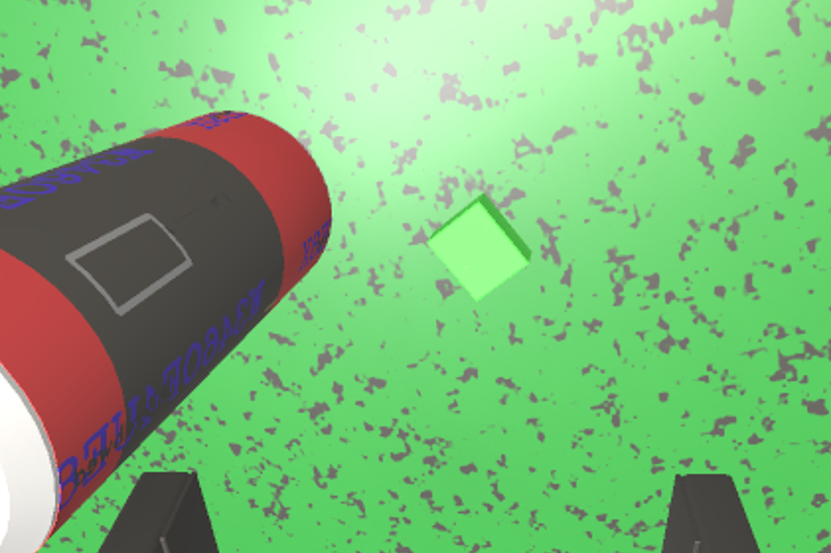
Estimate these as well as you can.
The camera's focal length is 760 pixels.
Operator: Are the gripper and the can aligned to within 40 millimetres?
Robot: no
Operator: Gripper needs to go left or right to reach point (822, 476)?
Robot: right
Operator: How big is the gap between the gripper tips and the block?
Robot: 91 millimetres
